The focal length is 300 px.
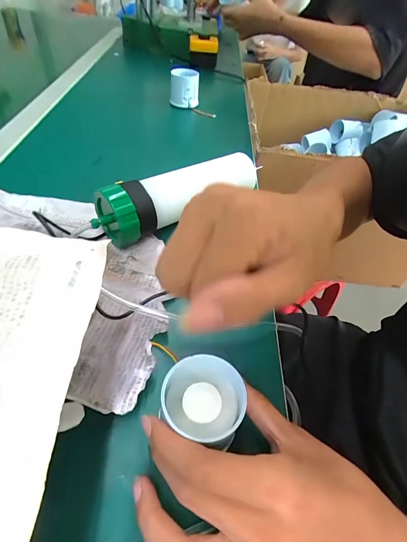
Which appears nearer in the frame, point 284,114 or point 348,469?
point 348,469

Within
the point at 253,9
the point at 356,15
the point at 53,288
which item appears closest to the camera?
the point at 53,288

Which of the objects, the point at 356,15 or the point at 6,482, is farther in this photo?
the point at 356,15

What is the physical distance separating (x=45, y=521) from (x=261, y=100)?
0.801m

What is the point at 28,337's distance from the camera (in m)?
0.152

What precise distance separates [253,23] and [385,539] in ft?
3.134

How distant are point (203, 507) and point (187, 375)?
0.069 metres

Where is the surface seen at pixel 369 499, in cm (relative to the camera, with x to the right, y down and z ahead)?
(9.0, 12.4, 16.5)

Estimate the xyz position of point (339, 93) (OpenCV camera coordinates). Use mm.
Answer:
(322, -421, 722)

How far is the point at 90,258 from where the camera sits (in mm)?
192

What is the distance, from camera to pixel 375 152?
32.4cm

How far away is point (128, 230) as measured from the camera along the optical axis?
11.60 inches

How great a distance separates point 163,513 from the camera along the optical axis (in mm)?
160

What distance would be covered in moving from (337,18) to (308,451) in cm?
115.6

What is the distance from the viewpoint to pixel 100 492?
0.187 m

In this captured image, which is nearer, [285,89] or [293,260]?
[293,260]

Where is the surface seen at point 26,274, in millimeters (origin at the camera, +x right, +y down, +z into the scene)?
(-100, 2, 172)

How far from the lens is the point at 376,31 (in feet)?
2.125

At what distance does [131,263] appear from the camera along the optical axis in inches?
12.01

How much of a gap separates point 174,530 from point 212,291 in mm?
127

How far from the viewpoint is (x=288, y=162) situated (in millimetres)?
470

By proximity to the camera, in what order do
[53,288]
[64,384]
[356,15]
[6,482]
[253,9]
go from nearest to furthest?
[6,482], [64,384], [53,288], [253,9], [356,15]

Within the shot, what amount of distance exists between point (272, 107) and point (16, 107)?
0.915 m
